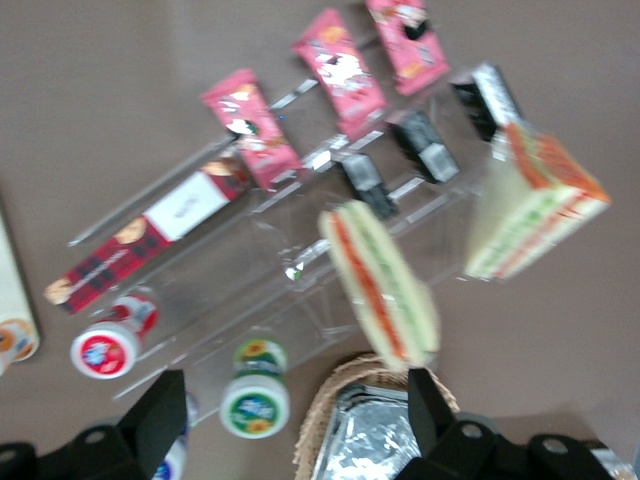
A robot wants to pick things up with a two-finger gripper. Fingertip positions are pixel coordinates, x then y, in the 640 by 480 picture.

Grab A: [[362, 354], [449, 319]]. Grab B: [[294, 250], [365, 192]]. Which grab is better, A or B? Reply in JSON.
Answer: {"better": "A", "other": "off_balance"}

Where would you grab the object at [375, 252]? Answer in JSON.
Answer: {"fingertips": [[338, 291], [403, 244]]}

